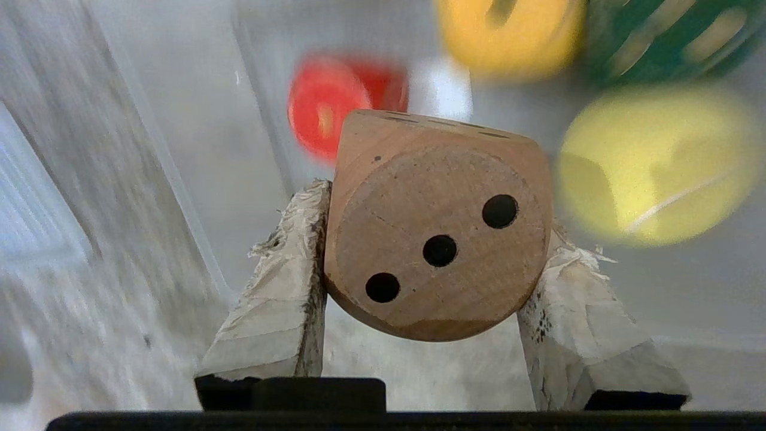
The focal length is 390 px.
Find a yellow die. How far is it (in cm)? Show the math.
Pixel: (508, 30)
Endpoints: (443, 41), (580, 41)
Size in the image = 580 - 443 = 137 px
True size ≈ 5.0 cm
Distance from the camera = focal length * true size / size in the image = 390 * 5.0 / 137 = 14.2 cm
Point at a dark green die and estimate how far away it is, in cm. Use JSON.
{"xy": [658, 35], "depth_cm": 11.9}
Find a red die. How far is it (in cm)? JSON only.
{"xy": [336, 102], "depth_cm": 17.9}
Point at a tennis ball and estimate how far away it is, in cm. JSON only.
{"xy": [658, 162], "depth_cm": 12.7}
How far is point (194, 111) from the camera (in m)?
0.28
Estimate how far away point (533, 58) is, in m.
0.14
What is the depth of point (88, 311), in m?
0.50
